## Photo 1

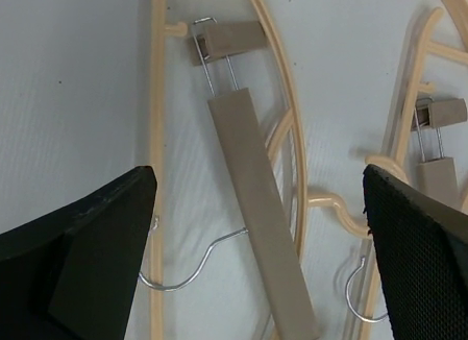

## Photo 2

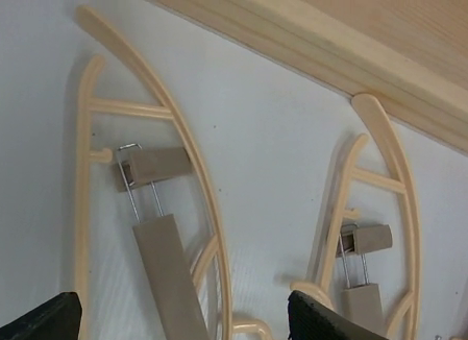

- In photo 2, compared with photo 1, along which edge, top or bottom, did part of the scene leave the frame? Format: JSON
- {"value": "bottom"}
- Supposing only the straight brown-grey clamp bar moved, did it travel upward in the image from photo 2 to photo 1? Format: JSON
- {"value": "yes"}
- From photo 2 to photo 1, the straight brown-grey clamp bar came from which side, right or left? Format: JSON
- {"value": "left"}
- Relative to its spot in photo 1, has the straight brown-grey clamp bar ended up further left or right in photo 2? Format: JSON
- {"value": "left"}
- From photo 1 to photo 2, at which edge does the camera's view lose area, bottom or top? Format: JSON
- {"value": "bottom"}
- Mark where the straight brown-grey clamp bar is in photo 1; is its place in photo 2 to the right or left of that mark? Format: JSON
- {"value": "left"}
